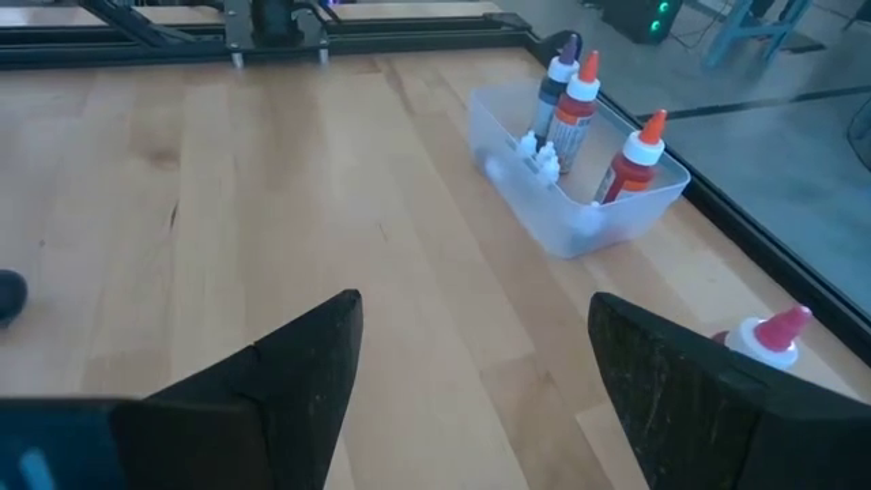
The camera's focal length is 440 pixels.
<question>How far should I advance the hand so its fingertips are level with the bottle at (x=630, y=174)?
[A] 25.6 centimetres [B] 51.3 centimetres</question>
<answer>A</answer>
<question>The bottle at (x=630, y=174): left or right of the hand?
[A] left [B] right</question>
<answer>B</answer>
